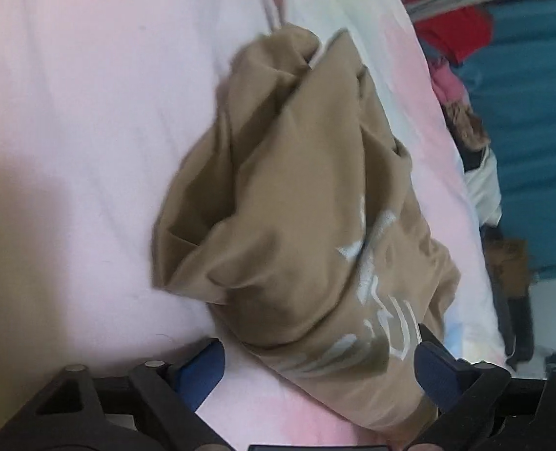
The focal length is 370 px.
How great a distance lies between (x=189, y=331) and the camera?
0.124 meters

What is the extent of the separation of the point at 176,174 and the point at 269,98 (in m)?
0.060

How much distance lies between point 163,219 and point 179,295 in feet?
0.091

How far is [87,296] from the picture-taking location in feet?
0.319

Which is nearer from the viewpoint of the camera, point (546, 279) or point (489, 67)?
point (489, 67)

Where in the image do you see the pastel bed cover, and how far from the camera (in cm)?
(73, 115), 10.3 cm

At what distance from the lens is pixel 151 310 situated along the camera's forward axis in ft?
0.376

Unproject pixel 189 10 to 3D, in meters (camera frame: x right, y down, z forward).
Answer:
(-0.046, -0.106, 0.153)

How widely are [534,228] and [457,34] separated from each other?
3.947 ft

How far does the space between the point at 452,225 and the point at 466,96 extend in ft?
3.840

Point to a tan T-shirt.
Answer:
[297, 223]

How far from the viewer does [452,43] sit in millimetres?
1073

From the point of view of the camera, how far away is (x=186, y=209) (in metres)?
0.135

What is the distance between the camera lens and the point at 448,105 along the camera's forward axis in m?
1.257

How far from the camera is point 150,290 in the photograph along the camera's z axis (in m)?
0.116

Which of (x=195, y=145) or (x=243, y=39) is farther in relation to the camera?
(x=243, y=39)

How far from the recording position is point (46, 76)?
0.096 metres

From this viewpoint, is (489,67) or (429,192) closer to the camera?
(429,192)

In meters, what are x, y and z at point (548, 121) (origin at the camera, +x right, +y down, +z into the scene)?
(1.241, -0.534, 1.308)
